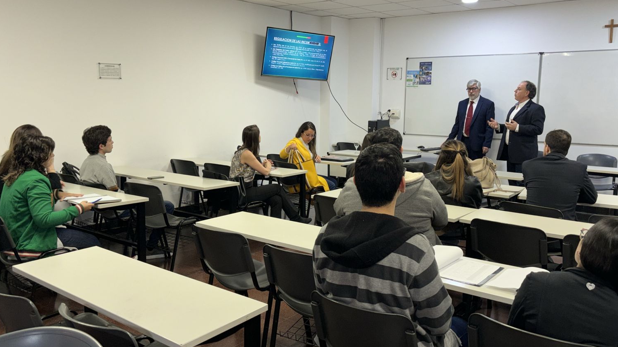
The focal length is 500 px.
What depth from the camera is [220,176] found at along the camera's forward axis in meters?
4.99

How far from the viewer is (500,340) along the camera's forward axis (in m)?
1.53

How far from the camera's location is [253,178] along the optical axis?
4.98 meters

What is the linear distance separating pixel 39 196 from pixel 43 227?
0.64 ft

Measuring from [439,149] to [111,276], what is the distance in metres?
6.13

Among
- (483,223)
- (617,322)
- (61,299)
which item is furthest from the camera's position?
(61,299)

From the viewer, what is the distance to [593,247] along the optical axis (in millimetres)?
1508

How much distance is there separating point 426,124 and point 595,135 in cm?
241

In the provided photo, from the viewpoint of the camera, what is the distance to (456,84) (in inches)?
302

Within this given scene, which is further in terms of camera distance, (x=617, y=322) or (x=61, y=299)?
(x=61, y=299)

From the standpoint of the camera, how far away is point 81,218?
5.33 meters

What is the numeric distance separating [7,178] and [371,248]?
8.09 ft

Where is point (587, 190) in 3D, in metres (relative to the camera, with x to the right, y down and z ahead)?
(2.00, 0.12, 3.55)

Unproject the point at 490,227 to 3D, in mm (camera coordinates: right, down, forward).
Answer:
(1073, 323, 2930)

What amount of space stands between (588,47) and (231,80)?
4.78 m

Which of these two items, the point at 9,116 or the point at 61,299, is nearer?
the point at 61,299

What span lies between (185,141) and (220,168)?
1.16 metres

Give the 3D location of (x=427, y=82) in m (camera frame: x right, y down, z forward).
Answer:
(1.91, -1.46, 7.96)

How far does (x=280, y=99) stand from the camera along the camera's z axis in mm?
7635

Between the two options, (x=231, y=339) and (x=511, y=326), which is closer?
(x=511, y=326)

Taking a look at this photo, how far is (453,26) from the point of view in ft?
24.9

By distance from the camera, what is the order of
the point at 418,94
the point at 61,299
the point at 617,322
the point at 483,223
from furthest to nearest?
the point at 418,94 > the point at 61,299 > the point at 483,223 > the point at 617,322

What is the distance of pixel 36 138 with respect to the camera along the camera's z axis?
2966 mm
